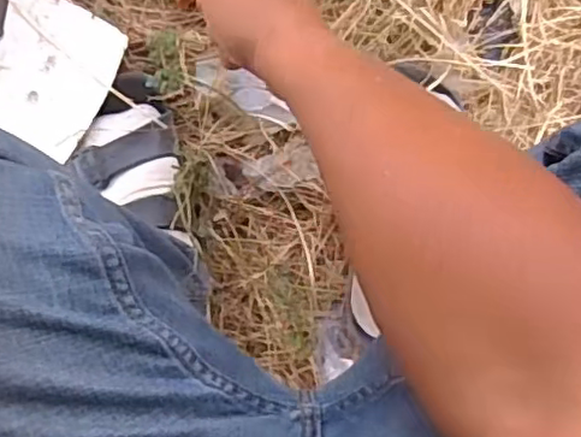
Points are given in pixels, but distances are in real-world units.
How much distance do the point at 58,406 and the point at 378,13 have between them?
445 millimetres

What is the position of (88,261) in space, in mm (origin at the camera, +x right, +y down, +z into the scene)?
(-89, 18, 306)

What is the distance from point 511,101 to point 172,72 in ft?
1.035

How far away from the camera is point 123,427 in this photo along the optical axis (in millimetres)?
313

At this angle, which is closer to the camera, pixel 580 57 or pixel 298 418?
pixel 298 418

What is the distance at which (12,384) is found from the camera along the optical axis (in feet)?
0.934

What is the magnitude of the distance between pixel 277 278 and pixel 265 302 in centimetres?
2.7

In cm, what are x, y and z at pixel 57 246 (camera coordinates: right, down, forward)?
(-9.9, 1.1, 29.5)

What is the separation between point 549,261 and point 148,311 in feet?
0.601

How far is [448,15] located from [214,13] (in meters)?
0.305

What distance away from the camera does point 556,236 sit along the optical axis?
0.835ft

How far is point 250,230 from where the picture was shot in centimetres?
66.1

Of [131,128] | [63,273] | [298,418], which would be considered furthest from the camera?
[131,128]

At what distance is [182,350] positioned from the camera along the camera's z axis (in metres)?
0.342

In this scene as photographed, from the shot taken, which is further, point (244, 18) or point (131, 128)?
point (131, 128)

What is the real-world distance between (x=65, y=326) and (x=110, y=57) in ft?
1.193

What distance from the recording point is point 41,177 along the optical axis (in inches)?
12.01

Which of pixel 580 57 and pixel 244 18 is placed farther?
pixel 580 57

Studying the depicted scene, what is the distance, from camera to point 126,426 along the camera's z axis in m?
0.315

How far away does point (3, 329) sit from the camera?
10.94 inches

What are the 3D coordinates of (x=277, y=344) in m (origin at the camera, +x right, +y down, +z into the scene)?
(-0.013, 0.117, 0.674)

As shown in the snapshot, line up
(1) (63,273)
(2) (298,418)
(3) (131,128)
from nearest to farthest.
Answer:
(1) (63,273), (2) (298,418), (3) (131,128)

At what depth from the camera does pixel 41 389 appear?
11.43 inches
